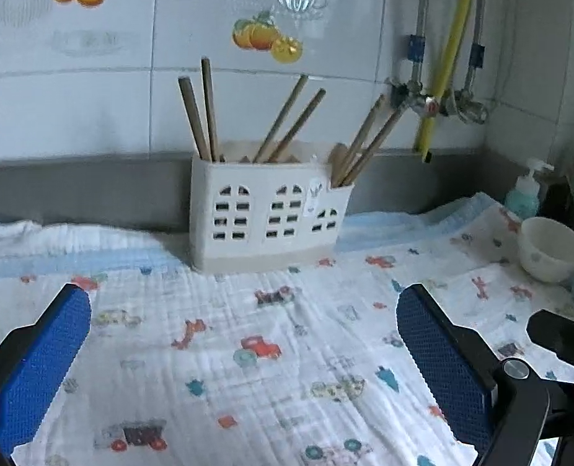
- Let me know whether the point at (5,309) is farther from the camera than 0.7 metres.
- No.
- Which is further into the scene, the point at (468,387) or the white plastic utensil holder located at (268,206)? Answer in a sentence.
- For the point at (468,387) versus the white plastic utensil holder located at (268,206), the deeper object is the white plastic utensil holder located at (268,206).
